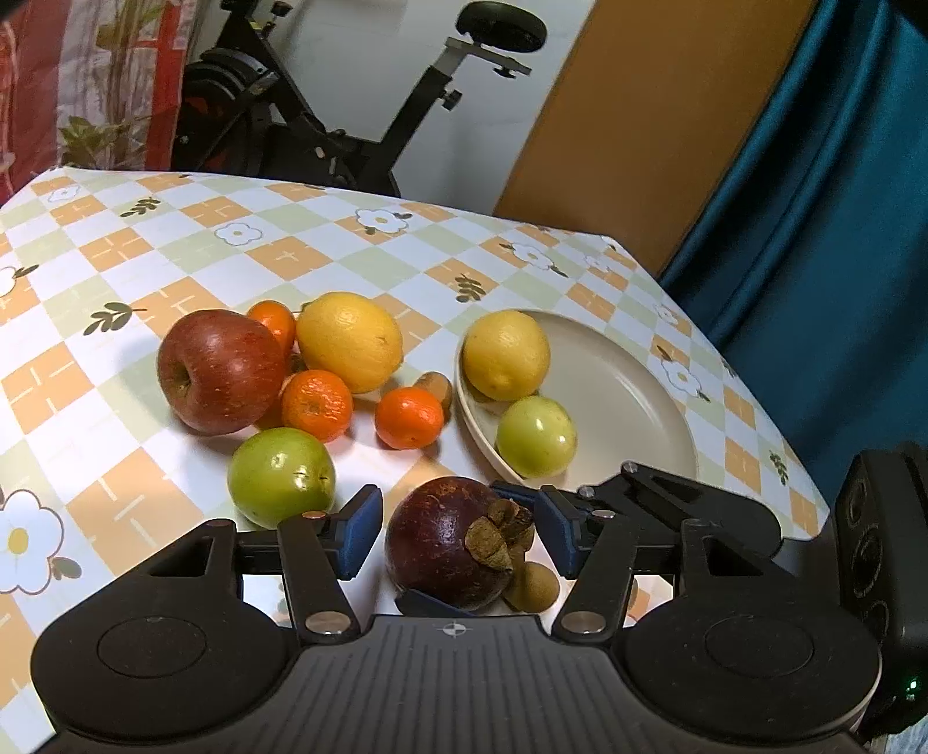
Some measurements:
Would the white plate at x=623, y=412 get closer to the centre if the camera's view shifted left?
Answer:
no
Which half of the frame is the worse place to drop a tool that must not touch the part of the white plate at x=623, y=412, left or right?
Answer:
right
Once the photo is flipped top to bottom, which side of the frame holds the red apple at x=220, y=365, left or right?
Answer:
left
